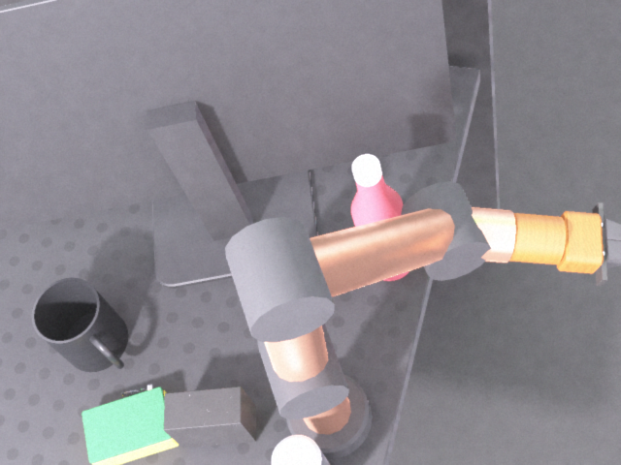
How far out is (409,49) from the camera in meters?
1.072

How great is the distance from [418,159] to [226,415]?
435 millimetres

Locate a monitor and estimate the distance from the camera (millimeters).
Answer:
(209, 109), 1126 millimeters

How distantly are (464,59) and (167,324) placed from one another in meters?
0.554

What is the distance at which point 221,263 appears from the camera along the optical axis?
131.8cm

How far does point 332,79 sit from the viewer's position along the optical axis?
1.103 m

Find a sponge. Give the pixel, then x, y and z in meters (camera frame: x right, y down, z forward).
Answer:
[127,428], at (-0.218, 0.234, 1.208)

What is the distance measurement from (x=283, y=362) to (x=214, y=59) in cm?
32.4

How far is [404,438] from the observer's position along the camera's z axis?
5.886 feet

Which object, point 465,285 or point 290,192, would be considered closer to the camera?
point 290,192

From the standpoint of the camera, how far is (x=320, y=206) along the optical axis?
4.400 feet

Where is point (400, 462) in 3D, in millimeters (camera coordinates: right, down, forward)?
(157, 404, 1775)

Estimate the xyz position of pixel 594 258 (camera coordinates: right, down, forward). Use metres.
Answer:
(0.305, 0.028, 1.089)

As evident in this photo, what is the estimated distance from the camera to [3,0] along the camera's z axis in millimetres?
1613

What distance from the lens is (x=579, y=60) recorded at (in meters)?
2.088

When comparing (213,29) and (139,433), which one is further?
(139,433)

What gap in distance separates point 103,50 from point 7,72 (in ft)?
0.338

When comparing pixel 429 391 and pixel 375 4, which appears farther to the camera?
pixel 429 391

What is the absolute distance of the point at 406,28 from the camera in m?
1.041
